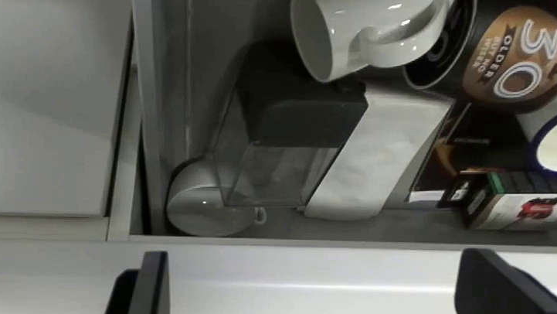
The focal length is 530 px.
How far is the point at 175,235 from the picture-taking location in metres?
0.586

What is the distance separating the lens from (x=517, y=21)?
1.275 feet

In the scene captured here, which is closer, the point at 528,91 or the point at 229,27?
the point at 528,91

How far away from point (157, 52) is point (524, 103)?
0.901 ft

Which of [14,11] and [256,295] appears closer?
[256,295]

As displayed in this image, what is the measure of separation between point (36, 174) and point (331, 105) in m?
0.253

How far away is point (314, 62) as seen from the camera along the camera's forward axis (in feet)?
1.355

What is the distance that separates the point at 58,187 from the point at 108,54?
168 millimetres

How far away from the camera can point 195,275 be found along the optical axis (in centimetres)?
38.9

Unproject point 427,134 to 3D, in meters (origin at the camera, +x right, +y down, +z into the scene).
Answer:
(0.143, -0.021, 0.546)

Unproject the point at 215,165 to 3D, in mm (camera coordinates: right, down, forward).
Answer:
(-64, 9, 537)

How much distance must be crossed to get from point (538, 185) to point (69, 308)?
503 millimetres

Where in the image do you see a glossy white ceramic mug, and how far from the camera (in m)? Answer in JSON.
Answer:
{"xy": [359, 15], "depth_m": 0.369}

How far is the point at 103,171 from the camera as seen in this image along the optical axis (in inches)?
17.54

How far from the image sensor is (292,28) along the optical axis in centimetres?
42.9

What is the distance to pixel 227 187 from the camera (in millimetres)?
509

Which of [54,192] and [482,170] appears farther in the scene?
[482,170]

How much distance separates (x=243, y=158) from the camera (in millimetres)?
469
